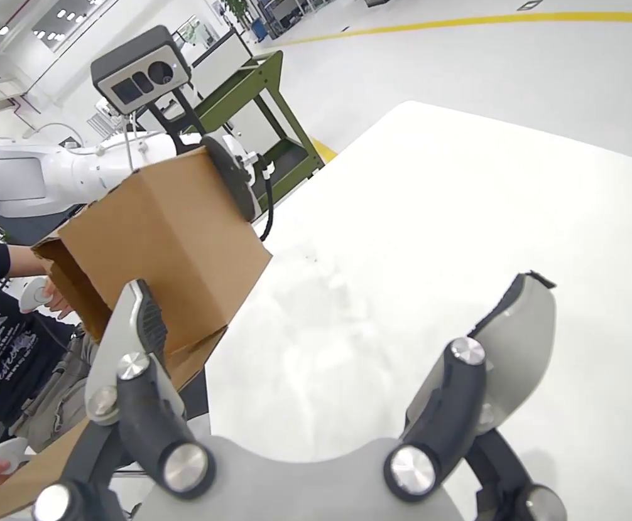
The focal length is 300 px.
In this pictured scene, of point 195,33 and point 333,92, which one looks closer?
point 333,92

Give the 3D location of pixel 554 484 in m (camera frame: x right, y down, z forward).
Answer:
(0.171, 0.162, 0.200)

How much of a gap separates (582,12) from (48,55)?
7056mm

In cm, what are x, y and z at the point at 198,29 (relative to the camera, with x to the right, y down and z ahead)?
(-200.1, -388.3, 482.3)

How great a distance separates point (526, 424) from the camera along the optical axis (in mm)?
231

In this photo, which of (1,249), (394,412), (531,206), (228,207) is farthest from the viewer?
(1,249)

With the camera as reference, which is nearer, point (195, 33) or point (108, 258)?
point (108, 258)

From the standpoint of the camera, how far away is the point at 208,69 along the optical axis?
1366mm

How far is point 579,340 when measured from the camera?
241 mm

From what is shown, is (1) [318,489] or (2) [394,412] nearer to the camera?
(1) [318,489]

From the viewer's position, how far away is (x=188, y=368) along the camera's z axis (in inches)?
5.63

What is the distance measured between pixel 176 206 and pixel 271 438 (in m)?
0.320

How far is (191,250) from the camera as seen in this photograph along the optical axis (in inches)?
5.24

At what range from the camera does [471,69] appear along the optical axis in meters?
1.744

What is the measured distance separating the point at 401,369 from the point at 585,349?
0.528ft

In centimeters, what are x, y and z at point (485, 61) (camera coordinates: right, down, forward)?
(98.7, -116.8, 170.9)

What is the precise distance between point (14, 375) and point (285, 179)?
35.08 inches

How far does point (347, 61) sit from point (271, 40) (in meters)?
2.675

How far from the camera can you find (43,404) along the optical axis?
618 mm

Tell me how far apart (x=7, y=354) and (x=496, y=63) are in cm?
237.9

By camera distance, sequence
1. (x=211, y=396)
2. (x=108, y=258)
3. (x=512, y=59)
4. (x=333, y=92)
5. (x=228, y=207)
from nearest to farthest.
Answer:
1. (x=108, y=258)
2. (x=228, y=207)
3. (x=211, y=396)
4. (x=512, y=59)
5. (x=333, y=92)

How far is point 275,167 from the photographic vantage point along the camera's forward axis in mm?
1229

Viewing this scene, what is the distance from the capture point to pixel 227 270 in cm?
15.7
